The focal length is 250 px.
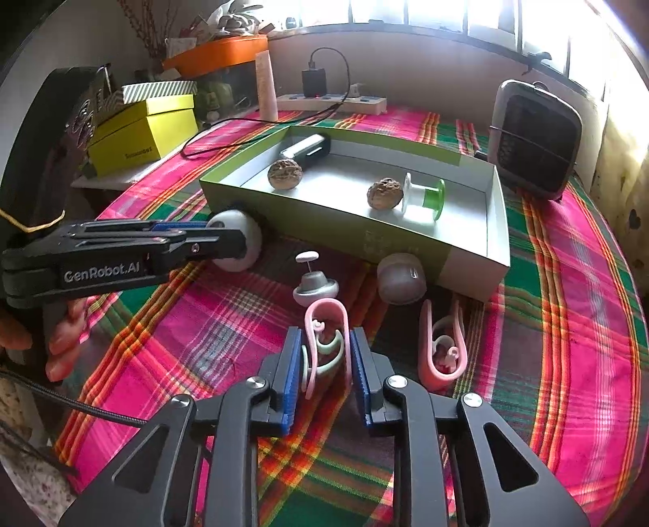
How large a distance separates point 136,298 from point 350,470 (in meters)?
0.188

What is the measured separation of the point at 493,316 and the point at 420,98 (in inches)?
21.73

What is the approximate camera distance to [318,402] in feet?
0.360

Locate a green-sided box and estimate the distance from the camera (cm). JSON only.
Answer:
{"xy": [325, 223], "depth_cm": 15.6}

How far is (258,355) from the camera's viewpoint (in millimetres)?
127

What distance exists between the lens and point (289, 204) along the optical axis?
0.520ft

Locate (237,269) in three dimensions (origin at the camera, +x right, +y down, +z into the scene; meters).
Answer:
(-0.058, -0.002, 0.164)

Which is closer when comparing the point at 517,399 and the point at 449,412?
the point at 449,412

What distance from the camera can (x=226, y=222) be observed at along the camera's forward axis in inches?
6.25

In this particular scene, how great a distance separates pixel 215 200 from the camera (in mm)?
198

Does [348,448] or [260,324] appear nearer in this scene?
[348,448]

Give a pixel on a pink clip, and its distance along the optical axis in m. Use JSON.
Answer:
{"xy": [327, 337], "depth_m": 0.119}

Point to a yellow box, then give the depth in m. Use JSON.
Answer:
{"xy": [146, 130], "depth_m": 0.318}

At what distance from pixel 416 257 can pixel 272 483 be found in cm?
14.3

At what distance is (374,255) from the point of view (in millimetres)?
155

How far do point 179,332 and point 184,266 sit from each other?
59 mm

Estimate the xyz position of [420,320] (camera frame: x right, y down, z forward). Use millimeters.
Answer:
(53, 26, 126)

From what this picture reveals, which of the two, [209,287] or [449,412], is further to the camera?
[209,287]

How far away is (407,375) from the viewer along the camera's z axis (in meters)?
0.115

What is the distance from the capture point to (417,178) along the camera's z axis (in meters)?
0.227
